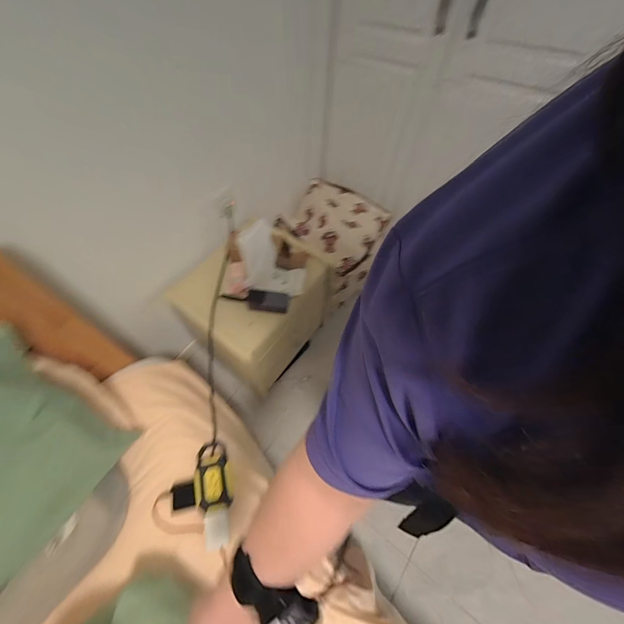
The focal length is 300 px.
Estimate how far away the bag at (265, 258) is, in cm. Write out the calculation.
Edges: (245, 227), (296, 295)
True span: about 27.6 cm
Span in the image = sqrt((296 - 245)^2 + (295 - 227)^2) = 85 px
Depth = focal length * true span / span in the image = 300 * 27.6 / 85 = 97.4 cm
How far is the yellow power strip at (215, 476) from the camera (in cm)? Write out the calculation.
Edges: (207, 443), (215, 509)
True span: about 16.0 cm
Span in the image = sqrt((215 - 207)^2 + (509 - 443)^2) = 66 px
Depth = focal length * true span / span in the image = 300 * 16.0 / 66 = 72.7 cm
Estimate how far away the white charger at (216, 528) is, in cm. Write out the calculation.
Edges: (216, 508), (217, 549)
True span: about 8.8 cm
Span in the image = sqrt((217 - 216)^2 + (549 - 508)^2) = 41 px
Depth = focal length * true span / span in the image = 300 * 8.8 / 41 = 64.4 cm
